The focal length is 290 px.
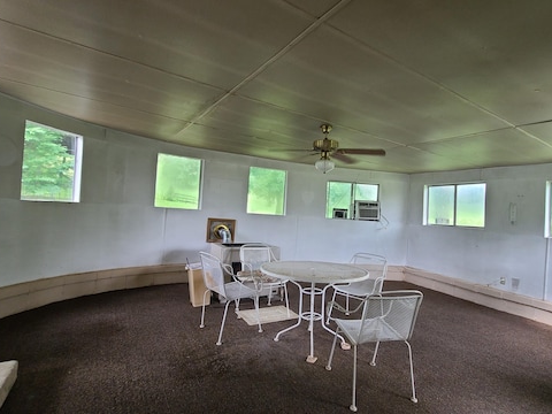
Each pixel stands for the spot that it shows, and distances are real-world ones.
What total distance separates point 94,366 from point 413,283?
5.89 metres

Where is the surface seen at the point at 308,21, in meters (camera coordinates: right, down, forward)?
(0.18, -1.01, 1.55)

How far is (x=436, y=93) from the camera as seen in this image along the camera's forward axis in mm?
2270

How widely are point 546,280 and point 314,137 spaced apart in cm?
415

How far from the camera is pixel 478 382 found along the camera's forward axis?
235 cm

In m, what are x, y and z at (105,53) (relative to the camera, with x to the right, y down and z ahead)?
(-1.20, -1.09, 2.13)

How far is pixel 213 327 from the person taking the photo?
333 cm

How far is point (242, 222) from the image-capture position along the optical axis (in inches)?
221

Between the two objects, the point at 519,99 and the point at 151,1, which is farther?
the point at 519,99

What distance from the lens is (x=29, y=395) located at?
2.09 m

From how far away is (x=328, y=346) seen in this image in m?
2.93

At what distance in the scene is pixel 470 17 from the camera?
138 centimetres

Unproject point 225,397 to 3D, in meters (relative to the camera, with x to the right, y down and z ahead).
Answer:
(-0.35, 1.37, 2.10)

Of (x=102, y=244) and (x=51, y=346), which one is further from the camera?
(x=102, y=244)

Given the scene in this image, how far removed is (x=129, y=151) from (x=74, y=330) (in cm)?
272

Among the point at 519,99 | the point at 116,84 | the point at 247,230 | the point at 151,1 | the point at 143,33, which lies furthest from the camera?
the point at 247,230

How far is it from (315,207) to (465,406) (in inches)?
171

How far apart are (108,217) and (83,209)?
1.20ft

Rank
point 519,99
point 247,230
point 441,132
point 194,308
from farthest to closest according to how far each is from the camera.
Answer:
point 247,230, point 194,308, point 441,132, point 519,99

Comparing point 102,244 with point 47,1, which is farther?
point 102,244

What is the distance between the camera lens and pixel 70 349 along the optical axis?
2.74 metres

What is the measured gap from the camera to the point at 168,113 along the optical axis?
3.42 m

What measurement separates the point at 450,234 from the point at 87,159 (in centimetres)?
642
